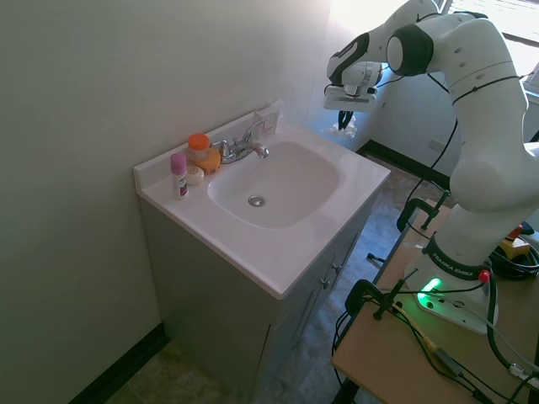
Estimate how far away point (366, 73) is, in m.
1.059
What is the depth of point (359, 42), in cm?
92.3
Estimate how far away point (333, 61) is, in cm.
105.8
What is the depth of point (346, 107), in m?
1.254
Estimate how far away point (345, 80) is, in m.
1.068
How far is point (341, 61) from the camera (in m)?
1.013
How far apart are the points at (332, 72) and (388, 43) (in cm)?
23.8
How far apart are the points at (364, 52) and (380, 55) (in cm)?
4.4
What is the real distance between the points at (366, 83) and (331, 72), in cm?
12.4
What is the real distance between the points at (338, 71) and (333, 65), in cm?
3.5
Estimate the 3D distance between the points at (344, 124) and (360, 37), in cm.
42.1
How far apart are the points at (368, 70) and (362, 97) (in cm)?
18.4
